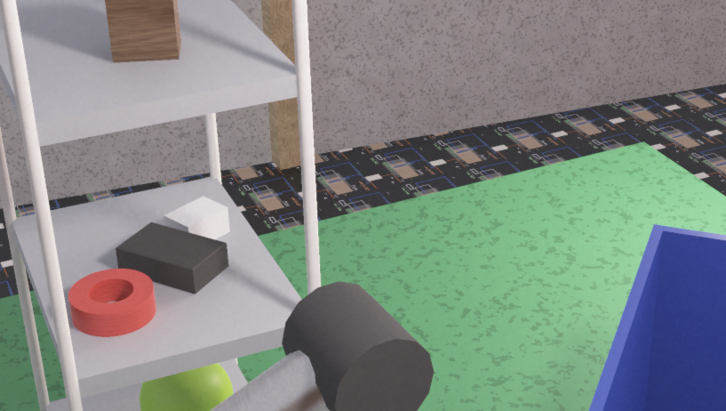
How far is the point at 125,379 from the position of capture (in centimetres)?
87.0

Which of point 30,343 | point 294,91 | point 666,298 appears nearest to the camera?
point 294,91

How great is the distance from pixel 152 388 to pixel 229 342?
0.627 ft

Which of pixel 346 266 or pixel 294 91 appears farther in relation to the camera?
pixel 346 266

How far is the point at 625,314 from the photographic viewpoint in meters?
0.874

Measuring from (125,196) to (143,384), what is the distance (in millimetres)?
157

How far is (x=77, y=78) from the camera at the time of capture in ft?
2.696

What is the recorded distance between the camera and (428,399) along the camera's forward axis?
3.788 ft

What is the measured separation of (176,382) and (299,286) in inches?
11.68

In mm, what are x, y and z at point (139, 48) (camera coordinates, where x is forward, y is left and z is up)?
(840, 145, 102)

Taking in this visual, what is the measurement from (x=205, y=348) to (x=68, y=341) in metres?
0.096

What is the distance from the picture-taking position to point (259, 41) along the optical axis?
0.870 meters

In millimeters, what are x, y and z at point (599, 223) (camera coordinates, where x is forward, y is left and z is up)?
(1421, -260, -20)

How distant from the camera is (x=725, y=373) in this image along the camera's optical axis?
1.008 meters

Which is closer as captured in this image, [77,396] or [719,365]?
[77,396]

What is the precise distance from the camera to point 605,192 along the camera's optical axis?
4.866 ft

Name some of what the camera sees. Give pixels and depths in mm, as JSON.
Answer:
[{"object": "box", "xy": [173, 257], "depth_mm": 946}, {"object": "block", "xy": [200, 218], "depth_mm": 996}]

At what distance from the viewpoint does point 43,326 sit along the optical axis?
127.3cm
